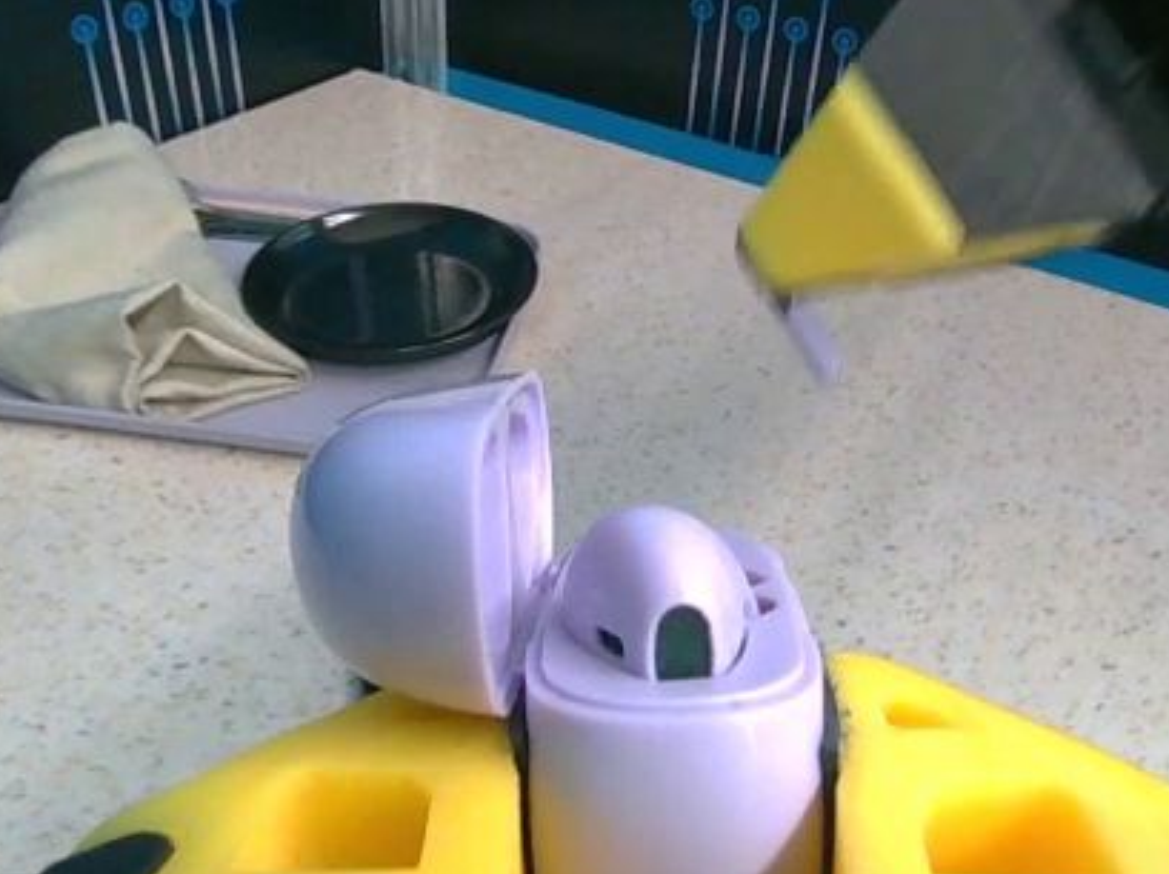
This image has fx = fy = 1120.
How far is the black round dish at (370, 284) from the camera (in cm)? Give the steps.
Real size ~ 14.8 cm
Edges: (241, 284), (535, 284)
Size in pixels = 535 - 241 = 294 px
Distance = focal length * real size / size in pixels = 1120 * 14.8 / 294 = 56.4 cm
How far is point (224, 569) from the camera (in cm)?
42.3
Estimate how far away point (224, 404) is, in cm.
49.7
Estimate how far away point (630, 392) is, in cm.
54.2
